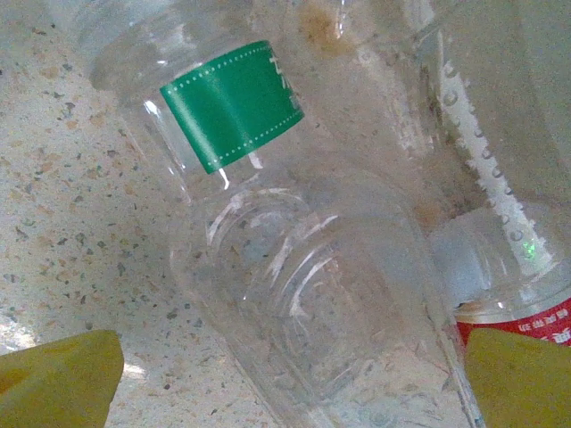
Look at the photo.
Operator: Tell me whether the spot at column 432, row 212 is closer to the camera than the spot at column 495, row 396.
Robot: nope
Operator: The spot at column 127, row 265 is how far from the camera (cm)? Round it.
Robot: 11 centimeters
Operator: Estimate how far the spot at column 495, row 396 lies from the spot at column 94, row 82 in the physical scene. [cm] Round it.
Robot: 13 centimeters
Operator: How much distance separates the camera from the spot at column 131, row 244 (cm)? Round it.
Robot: 11 centimeters
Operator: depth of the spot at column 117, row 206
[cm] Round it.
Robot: 11 centimeters
